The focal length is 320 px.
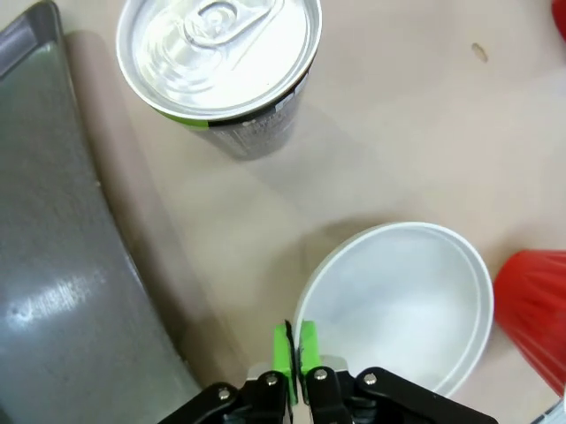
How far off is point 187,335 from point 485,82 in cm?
26.3

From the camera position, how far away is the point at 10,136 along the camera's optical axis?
14.7 centimetres

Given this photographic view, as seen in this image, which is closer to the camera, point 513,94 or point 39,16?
point 39,16

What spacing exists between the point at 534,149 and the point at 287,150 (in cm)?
20.4

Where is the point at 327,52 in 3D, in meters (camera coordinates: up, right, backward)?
(0.096, 0.030, -0.166)

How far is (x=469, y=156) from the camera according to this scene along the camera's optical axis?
18.6 centimetres

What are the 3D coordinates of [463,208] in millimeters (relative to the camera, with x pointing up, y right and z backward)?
(7, 127, -191)

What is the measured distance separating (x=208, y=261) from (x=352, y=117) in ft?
0.379

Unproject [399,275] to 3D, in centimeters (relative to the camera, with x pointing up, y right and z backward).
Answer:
(-2.8, 6.2, -15.2)

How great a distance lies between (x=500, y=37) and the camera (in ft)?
0.580

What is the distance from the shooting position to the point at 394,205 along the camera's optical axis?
184 mm

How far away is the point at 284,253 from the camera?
18.0cm

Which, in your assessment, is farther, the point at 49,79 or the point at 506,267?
the point at 506,267

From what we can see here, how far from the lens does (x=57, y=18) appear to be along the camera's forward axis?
0.134 m

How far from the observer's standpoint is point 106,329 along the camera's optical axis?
17.0cm

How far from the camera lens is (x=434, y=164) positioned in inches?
7.23

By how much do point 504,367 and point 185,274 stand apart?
0.965 ft

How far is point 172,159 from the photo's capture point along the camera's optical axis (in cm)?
16.4

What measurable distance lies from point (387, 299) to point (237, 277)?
0.083 meters

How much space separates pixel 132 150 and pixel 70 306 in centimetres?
10.4
